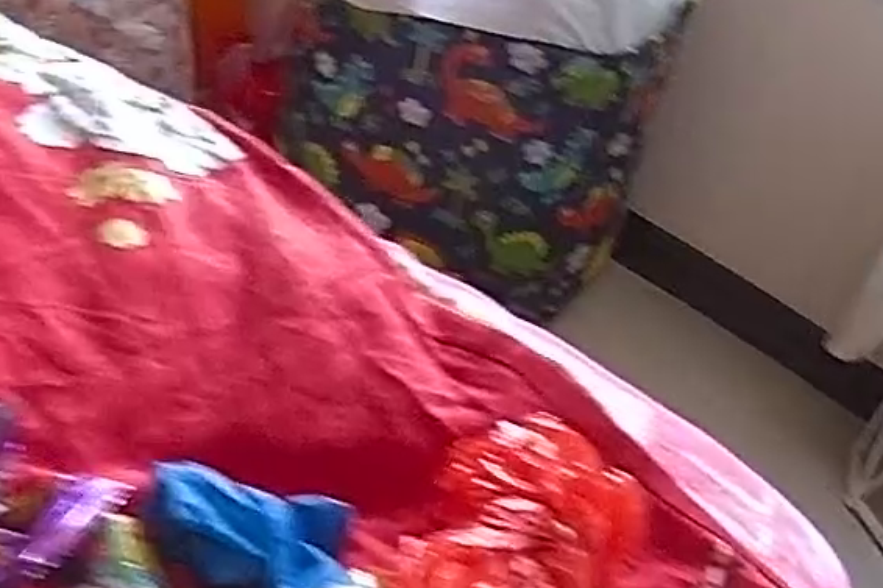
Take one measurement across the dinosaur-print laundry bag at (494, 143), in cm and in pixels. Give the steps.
Actual size: about 49.9 cm
Edge pixels: (286, 101), (632, 172)
Size in the image = sqrt((632 - 286)^2 + (172 - 101)^2) = 353 px
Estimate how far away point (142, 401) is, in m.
0.321
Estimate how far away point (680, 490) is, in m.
0.365
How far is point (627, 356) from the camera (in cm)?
143.3
